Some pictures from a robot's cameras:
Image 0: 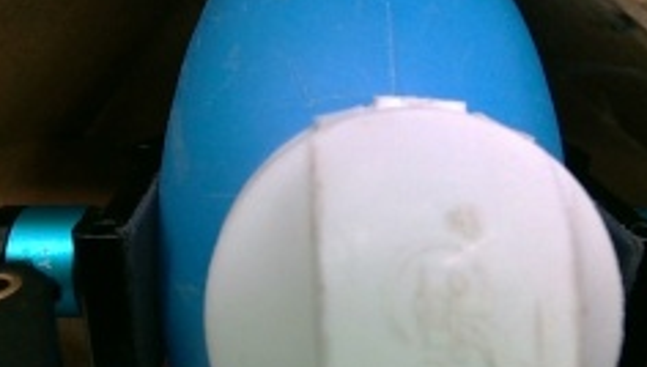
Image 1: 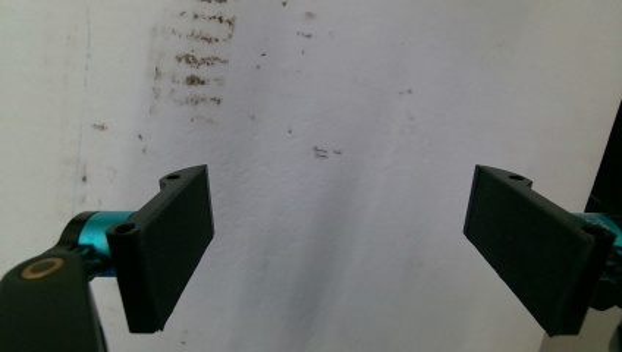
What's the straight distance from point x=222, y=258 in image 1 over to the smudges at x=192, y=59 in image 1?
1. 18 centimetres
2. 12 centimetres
2. 12 centimetres
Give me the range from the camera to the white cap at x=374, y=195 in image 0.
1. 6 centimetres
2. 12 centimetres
1. 6 centimetres
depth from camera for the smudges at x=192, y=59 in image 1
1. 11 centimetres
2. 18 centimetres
2. 18 centimetres
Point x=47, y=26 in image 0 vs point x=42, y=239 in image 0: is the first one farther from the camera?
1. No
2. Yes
2. Yes
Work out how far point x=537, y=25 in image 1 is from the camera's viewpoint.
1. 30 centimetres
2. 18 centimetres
2. 18 centimetres
